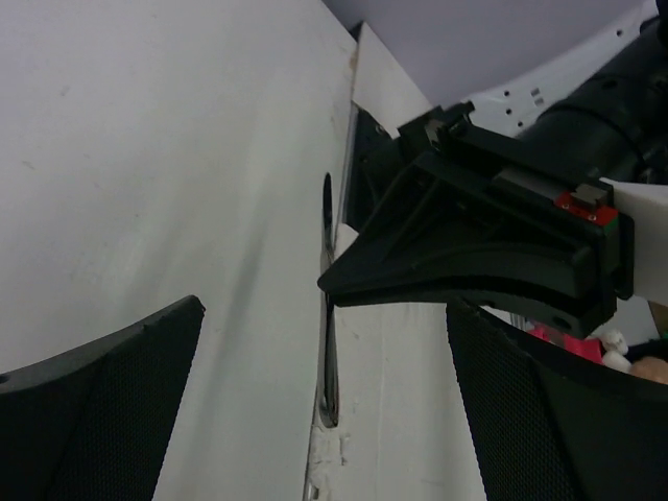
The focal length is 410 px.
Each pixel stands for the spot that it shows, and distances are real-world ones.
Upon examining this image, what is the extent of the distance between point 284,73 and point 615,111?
379mm

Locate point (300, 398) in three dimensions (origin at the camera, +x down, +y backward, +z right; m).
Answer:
(0.126, -0.354, -0.035)

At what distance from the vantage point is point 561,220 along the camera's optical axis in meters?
0.140

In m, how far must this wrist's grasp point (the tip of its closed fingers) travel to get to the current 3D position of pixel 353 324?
0.285

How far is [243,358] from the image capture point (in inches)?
12.64

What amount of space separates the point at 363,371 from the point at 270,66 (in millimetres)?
346

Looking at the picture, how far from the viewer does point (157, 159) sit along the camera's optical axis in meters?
0.310

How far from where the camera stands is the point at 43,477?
0.072m

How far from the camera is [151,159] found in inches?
12.07

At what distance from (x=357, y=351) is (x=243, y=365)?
0.456ft

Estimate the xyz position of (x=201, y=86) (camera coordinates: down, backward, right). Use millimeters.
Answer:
(-151, -365, -125)

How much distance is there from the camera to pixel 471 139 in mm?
179

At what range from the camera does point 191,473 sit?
0.266m

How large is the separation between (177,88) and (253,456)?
30.4 centimetres

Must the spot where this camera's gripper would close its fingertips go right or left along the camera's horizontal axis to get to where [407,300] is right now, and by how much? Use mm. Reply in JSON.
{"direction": "right", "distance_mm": 41}

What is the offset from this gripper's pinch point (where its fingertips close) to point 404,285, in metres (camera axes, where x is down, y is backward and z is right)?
(-0.010, -0.042, 0.038)

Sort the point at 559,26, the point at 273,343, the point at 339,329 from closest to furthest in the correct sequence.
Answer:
the point at 273,343, the point at 339,329, the point at 559,26

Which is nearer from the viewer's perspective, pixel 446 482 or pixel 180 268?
pixel 180 268

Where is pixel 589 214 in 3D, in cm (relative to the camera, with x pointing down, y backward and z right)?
(-1.3, -13.5, 8.3)

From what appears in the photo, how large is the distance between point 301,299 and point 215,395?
0.124 meters

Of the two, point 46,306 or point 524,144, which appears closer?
point 524,144

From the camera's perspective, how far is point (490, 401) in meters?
0.090

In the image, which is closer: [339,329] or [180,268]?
[180,268]

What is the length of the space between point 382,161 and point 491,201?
0.337 m

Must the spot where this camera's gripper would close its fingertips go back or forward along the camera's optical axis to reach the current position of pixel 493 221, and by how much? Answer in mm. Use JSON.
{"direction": "forward", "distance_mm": 21}

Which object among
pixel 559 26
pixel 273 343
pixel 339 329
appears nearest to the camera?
pixel 273 343

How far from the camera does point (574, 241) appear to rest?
0.448ft
